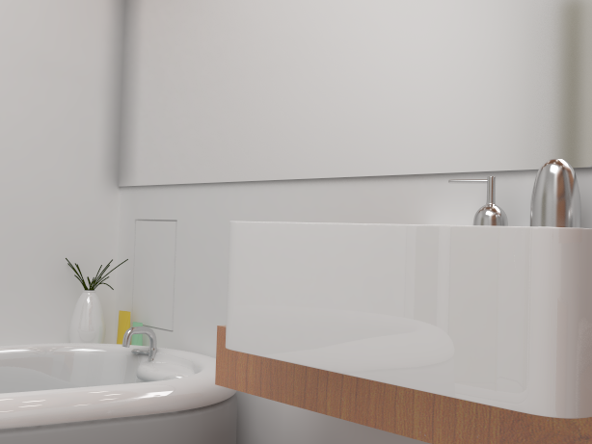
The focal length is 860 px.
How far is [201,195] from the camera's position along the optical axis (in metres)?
2.45

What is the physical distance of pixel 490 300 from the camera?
1069mm

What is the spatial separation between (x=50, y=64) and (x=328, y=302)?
1691 millimetres

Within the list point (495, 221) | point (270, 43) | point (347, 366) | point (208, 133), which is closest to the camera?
point (347, 366)

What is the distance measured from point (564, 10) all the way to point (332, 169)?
0.65 metres

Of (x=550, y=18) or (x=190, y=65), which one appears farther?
(x=190, y=65)

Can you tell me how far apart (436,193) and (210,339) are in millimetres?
871

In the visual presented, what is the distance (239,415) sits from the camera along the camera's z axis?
229cm

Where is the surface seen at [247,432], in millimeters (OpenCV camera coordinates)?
(-129, 555, 2261)

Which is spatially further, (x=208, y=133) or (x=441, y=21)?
(x=208, y=133)

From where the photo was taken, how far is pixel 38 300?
103 inches

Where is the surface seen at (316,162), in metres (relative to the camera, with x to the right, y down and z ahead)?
(0.05, -0.15, 2.09)

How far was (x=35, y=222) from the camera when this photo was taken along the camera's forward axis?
259 cm

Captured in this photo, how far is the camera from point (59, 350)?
239 cm

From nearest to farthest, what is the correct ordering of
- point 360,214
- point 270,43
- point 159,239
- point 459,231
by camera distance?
point 459,231
point 360,214
point 270,43
point 159,239

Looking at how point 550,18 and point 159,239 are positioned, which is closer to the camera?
point 550,18

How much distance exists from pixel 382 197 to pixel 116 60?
1.25 meters

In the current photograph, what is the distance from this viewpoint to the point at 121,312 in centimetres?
269

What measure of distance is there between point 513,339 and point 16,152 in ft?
6.24

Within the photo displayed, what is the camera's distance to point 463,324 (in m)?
1.10

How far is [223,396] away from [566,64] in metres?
1.04

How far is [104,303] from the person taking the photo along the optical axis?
276 cm

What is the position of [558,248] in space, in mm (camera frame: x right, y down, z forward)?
(300, 31, 1015)
